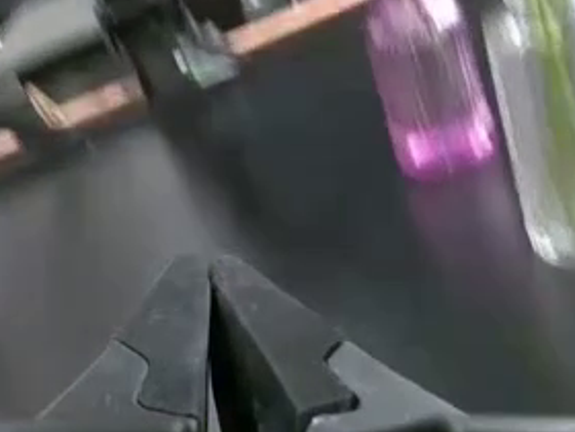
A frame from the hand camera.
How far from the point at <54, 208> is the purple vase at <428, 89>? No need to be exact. 36 cm
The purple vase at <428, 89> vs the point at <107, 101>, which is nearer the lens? the purple vase at <428, 89>
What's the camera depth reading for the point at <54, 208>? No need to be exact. 60 cm
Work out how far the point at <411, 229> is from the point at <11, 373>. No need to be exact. 26 cm
